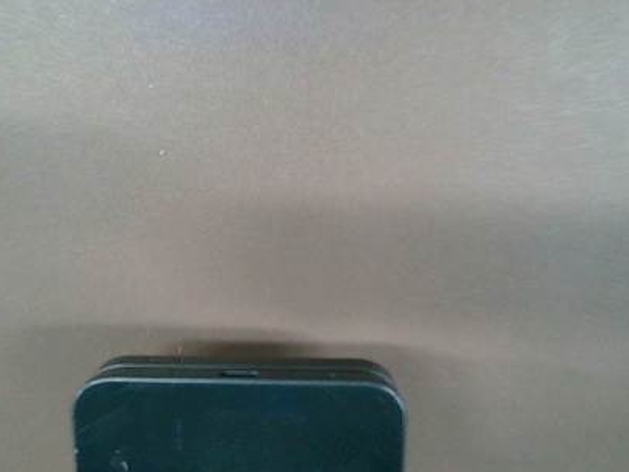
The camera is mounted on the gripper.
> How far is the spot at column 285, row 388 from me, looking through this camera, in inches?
That's 4.9 in.
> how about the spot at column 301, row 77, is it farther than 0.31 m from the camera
no
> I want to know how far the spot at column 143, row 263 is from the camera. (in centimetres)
It's 16.2 cm away.
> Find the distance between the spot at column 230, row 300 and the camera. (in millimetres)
Its depth is about 164 mm.
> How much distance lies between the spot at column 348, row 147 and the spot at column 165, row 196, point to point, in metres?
roughly 0.049 m
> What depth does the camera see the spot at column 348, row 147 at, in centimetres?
Looks like 15.9 cm.
